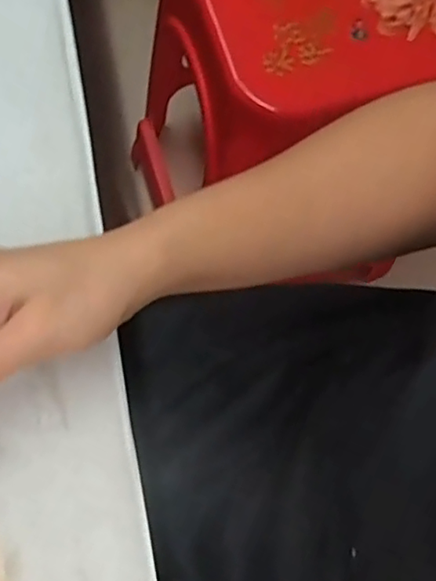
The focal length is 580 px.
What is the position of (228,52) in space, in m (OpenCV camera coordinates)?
(0.006, -0.238, 0.644)

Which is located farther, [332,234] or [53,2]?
[53,2]

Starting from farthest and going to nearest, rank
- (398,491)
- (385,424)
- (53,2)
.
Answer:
(53,2) → (385,424) → (398,491)

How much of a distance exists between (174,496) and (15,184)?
0.208 metres

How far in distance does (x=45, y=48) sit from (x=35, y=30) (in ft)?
0.041

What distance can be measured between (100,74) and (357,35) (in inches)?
27.54

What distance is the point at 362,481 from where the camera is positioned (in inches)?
9.71

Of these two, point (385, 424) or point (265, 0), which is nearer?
point (385, 424)

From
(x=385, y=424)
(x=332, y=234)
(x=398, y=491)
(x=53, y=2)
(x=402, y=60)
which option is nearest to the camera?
(x=398, y=491)

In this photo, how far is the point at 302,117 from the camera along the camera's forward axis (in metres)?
0.631

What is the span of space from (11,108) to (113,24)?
3.538ft

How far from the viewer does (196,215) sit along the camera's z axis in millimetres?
271

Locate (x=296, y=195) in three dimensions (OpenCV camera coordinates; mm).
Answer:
(37, -44, 301)

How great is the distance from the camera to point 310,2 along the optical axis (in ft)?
2.191

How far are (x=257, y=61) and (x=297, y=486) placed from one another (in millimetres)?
480

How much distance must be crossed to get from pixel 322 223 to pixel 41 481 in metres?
0.189

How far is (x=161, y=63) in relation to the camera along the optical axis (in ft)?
3.146

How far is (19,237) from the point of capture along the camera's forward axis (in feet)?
0.984

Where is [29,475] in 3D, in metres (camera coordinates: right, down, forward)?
(-0.090, 0.088, 0.257)

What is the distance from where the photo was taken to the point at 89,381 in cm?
27.5

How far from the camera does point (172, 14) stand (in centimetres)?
76.4

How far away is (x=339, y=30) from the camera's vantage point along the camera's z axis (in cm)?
66.3

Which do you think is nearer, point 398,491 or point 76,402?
point 398,491
